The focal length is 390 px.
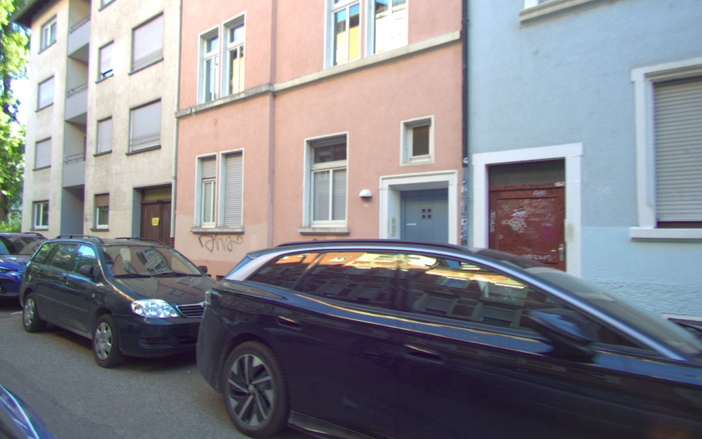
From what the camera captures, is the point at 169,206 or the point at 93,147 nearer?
the point at 169,206

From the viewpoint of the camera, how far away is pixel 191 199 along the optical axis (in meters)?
10.7

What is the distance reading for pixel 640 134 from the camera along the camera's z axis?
539cm

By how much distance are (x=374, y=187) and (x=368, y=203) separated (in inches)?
12.5

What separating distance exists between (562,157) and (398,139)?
270 centimetres

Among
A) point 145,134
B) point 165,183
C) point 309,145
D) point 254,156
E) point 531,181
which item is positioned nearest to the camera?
point 531,181

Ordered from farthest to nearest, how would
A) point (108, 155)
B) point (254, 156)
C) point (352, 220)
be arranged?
point (108, 155) > point (254, 156) > point (352, 220)

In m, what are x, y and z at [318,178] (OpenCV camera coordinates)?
(-0.73, -0.88, 8.81)

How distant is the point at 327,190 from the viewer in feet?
28.5

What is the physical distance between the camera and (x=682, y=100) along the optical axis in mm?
5283

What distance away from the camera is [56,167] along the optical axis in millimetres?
16668

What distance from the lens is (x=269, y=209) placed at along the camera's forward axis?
29.8 ft

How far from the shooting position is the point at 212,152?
33.7 ft

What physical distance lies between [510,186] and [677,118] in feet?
7.12

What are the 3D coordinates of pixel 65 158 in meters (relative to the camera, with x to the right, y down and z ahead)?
(-12.22, -2.55, 16.37)

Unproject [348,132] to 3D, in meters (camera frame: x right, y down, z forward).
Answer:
(-0.06, -1.73, 8.01)

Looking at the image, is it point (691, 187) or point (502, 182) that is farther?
point (502, 182)

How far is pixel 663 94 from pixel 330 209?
18.7 ft

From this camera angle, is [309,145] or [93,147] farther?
[93,147]

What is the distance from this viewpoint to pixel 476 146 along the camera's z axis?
658cm

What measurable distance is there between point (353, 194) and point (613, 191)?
4.26 m

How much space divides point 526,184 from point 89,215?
598 inches

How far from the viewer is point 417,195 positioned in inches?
297
